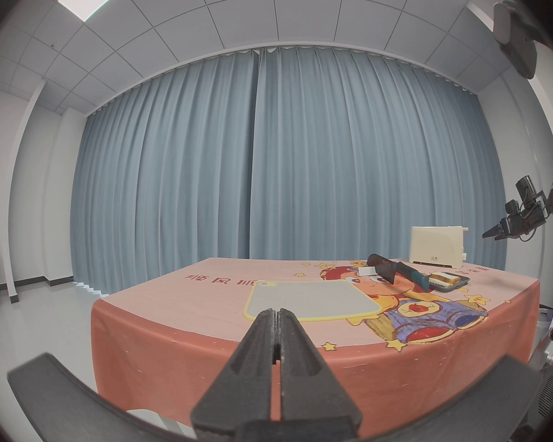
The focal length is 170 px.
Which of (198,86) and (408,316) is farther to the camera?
(198,86)

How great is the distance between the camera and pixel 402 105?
123.3 centimetres

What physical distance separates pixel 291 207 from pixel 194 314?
1099mm

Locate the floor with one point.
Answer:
(28, 341)

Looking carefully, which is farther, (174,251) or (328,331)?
(174,251)

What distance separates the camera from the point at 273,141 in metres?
1.29

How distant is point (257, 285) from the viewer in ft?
1.32

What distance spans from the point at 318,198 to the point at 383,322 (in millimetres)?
1091

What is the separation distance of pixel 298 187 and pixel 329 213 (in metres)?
0.31

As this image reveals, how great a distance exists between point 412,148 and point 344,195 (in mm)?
850

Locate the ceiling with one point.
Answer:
[284,13]

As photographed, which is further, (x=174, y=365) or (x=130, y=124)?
(x=130, y=124)

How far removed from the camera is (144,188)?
1.35 metres

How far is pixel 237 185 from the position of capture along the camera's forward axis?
1256mm

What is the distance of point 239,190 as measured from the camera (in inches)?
49.05

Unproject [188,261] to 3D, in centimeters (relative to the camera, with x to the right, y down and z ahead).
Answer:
(-75.2, 34.8, 131.1)

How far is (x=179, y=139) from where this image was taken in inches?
52.89

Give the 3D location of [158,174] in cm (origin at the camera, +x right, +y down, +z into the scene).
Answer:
(-111.9, -45.1, 135.4)

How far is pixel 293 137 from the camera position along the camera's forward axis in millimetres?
1286
